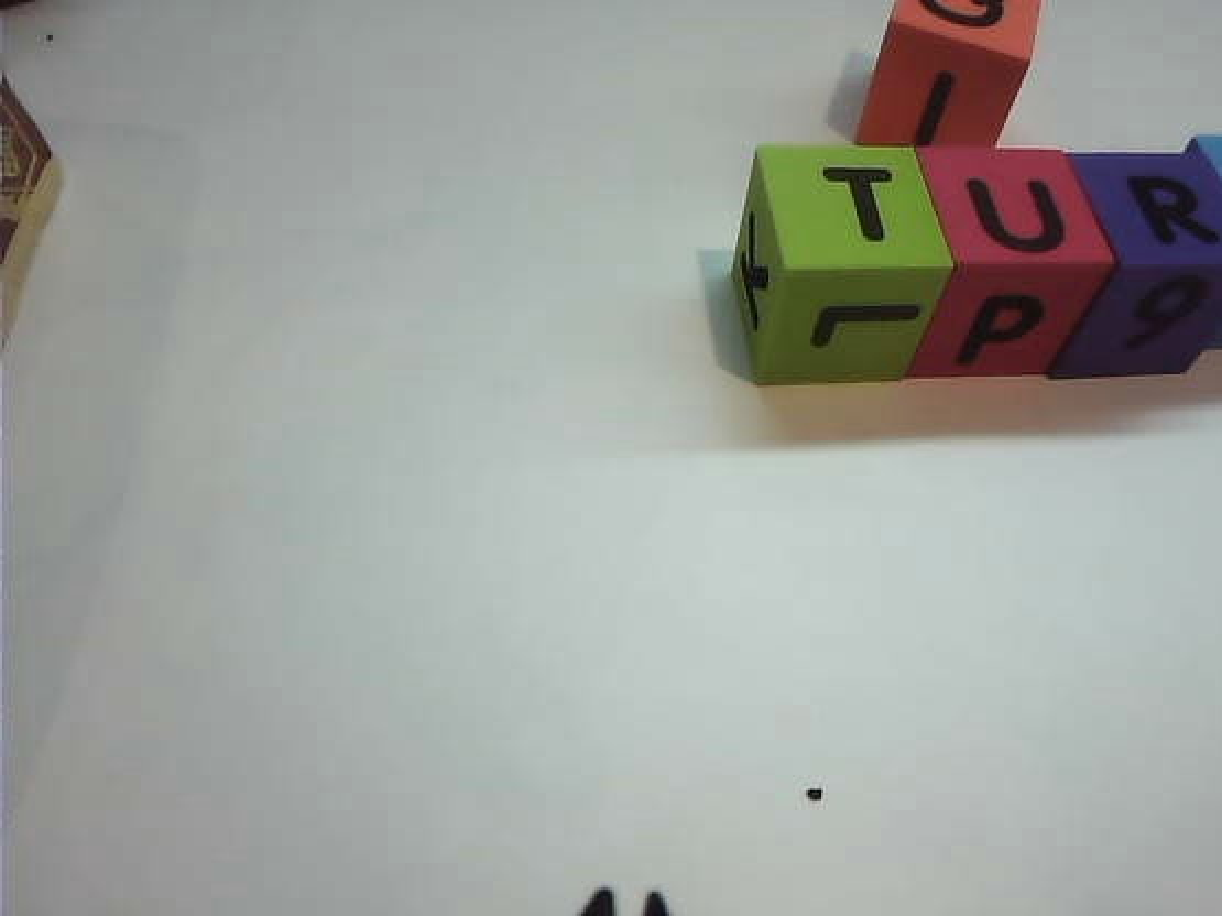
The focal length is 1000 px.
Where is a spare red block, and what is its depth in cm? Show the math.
Position in the image: (947, 67)
Edge pixels: (875, 72), (1027, 72)
Apparent size = 1027 − 875 = 152 px
Real size ≈ 5.2 cm
Distance = focal length × real size / apparent size = 1000 × 5.2 / 152 = 34.2 cm
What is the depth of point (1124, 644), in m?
0.285
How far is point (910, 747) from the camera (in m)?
0.259
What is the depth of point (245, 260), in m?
0.314
